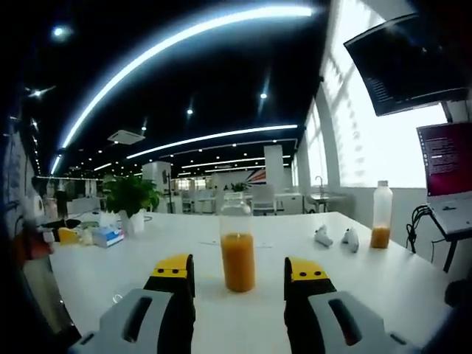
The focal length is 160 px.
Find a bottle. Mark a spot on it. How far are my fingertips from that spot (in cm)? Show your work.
Where the fingertips would meet: pixel (256, 246), depth ≈ 12.8 cm
Bottle: pixel (237, 240), depth ≈ 27.3 cm
Ahead = object depth - fingertip depth = 27.3 - 12.8 = 14.5 cm
Right of the fingertips ≈ -2.2 cm
Down from the fingertips ≈ 4.9 cm
Total distance = √(ahead² + right² + down²) = √(14.5² + (-2.2)² + 4.9²) = 15.5 cm
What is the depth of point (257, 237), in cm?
64.1
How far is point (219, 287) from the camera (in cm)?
29.1
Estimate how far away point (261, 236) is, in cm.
64.5
